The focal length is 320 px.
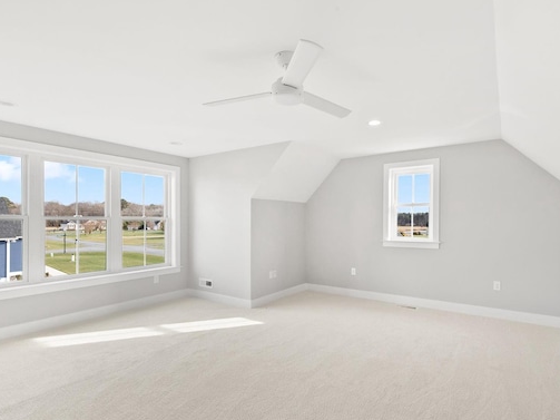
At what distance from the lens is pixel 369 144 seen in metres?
4.43

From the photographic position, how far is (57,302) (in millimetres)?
4099

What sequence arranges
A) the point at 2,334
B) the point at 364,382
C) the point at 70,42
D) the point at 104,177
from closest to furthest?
1. the point at 70,42
2. the point at 364,382
3. the point at 2,334
4. the point at 104,177

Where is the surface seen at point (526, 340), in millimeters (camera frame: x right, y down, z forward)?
(2626, 1389, 3209)

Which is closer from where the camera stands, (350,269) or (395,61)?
(395,61)

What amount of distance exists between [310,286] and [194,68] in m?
4.39

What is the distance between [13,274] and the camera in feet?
12.8

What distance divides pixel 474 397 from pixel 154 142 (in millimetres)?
4483

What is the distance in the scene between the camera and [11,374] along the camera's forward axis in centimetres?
283

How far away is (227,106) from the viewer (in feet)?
10.1

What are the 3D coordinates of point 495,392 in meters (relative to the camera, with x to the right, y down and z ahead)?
(1.62, 1.37, 2.27)

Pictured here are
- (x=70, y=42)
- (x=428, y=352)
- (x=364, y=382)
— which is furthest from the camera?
(x=428, y=352)

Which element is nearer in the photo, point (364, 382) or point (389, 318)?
point (364, 382)

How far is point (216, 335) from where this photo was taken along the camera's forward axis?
3.65 meters

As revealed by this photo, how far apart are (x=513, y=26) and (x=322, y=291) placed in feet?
15.7

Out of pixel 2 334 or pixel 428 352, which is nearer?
pixel 428 352

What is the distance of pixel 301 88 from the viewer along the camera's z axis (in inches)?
83.7

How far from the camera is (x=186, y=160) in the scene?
5.58 meters

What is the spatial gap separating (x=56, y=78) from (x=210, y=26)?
4.93ft

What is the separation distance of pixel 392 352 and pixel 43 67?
3.68 m

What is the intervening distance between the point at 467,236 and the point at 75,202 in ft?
17.2

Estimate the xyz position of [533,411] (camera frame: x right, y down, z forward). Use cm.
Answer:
(172, 136, 202)

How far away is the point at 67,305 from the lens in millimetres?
4181
